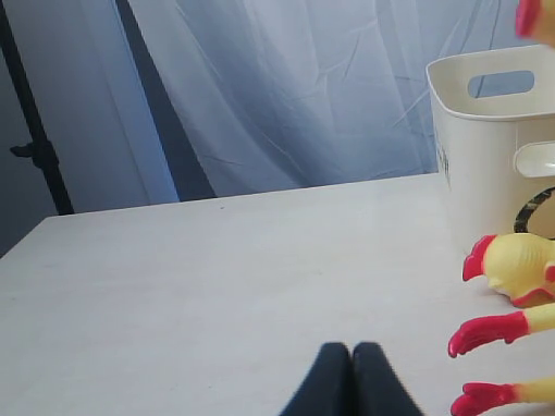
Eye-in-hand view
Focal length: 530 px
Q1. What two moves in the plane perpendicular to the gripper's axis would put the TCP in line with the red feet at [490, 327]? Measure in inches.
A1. right: 3.1 inches, down: 3.2 inches

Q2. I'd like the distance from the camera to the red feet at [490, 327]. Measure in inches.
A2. 11.8 inches

